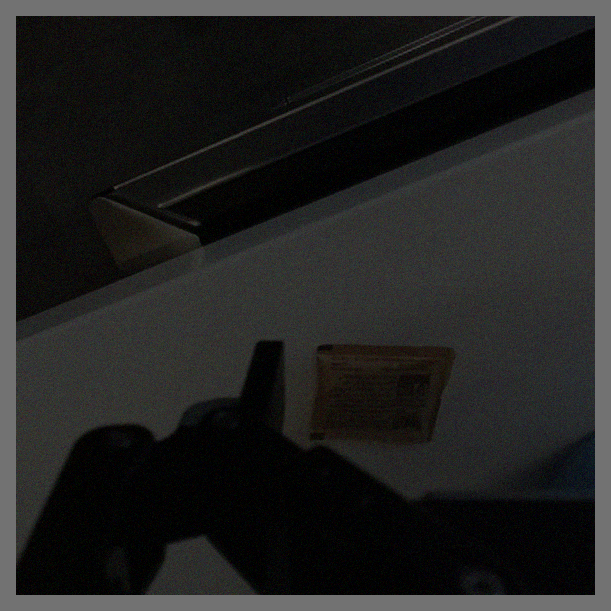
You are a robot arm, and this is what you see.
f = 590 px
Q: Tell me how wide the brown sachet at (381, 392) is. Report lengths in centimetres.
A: about 5.6 centimeters
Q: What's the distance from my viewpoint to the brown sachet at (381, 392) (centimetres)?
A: about 25.7 centimeters
